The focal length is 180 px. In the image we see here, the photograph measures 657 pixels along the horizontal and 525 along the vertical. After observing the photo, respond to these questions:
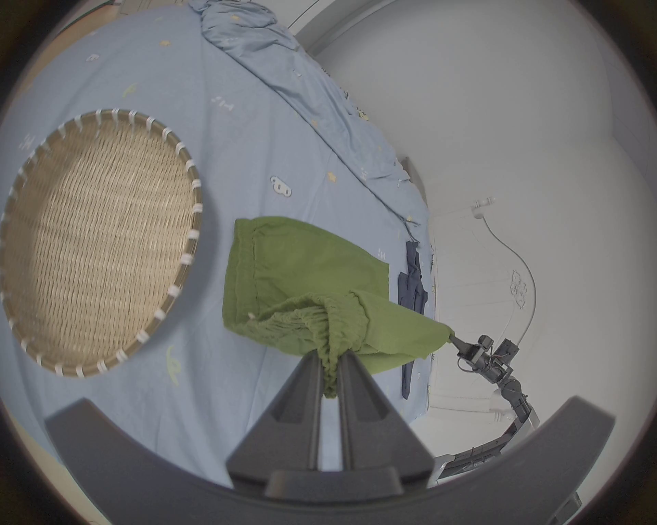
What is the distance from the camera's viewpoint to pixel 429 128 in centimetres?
111.4

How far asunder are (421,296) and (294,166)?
831 mm

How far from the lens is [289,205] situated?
0.346 metres

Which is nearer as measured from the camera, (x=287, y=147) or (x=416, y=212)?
(x=287, y=147)

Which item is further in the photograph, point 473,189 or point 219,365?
point 473,189

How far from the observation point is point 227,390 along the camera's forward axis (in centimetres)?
19.9

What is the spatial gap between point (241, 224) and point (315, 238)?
16.1cm

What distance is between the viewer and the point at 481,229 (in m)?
0.990

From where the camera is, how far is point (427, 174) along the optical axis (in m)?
1.516

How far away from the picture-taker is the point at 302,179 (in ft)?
1.262

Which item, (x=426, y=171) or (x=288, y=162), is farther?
(x=426, y=171)

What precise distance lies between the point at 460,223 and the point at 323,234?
127.7cm

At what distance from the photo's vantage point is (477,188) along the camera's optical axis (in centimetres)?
111.9

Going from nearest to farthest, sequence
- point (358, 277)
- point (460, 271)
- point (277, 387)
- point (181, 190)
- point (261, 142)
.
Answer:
point (181, 190)
point (277, 387)
point (261, 142)
point (358, 277)
point (460, 271)

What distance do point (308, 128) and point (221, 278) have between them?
1.553 ft

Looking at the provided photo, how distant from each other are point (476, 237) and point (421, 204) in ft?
1.671

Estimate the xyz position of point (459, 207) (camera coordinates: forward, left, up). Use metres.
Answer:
(1.183, -1.055, 0.441)

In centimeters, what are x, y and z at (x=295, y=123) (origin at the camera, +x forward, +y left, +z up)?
(39.9, 8.8, 37.7)

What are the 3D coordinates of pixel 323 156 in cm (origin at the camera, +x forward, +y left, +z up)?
(46.2, 1.3, 30.6)

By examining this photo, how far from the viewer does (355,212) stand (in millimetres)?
525

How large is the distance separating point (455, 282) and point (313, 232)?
42.81 inches

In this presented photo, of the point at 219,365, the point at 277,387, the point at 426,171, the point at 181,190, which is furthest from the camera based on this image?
the point at 426,171

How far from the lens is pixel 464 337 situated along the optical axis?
81.8cm
